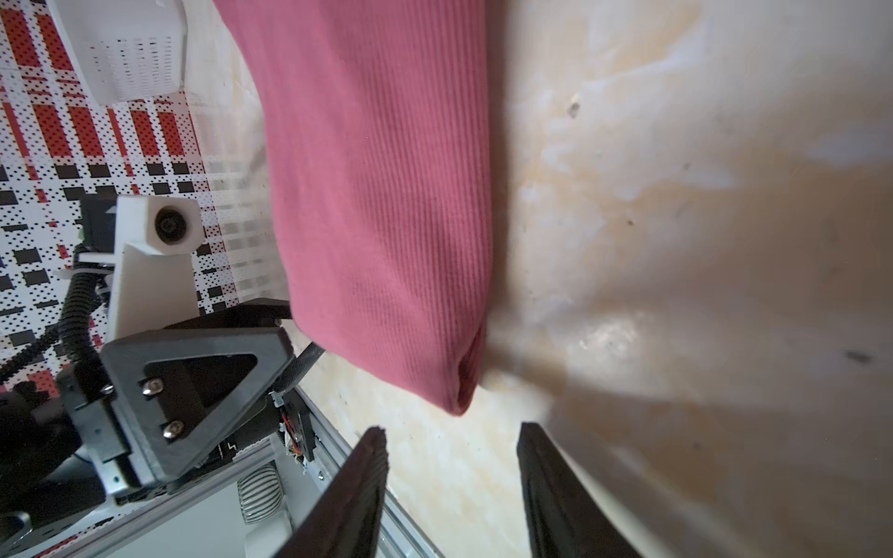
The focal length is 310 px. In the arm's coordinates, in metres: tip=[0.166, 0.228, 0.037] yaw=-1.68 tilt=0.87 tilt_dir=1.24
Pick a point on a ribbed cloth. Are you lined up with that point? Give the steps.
Ribbed cloth: at (370, 74)
Spot straight below the gripper: (505, 408)
Gap right in the image ~ -0.027 m
Gap up in the image ~ 0.098 m
Image right, in the arm's axes = (cos(yaw), sin(yaw)) = (cos(-1.68), sin(-1.68)) = (-0.109, -0.994)
Image up, in the arm's axes = (-sin(yaw), cos(yaw)) = (0.994, -0.109)
Move = gap right * image right + gap up * image up = -0.027 * (-0.109, -0.994) + 0.098 * (0.994, -0.109) = (0.100, 0.016) m
Target = tip + move = (0.166, 0.228) + (0.100, 0.016) = (0.266, 0.244) m
Length of the move = sqrt(0.100**2 + 0.016**2) = 0.101 m
Lined up (within 0.02 m)? 0.101 >= 0.02, so no
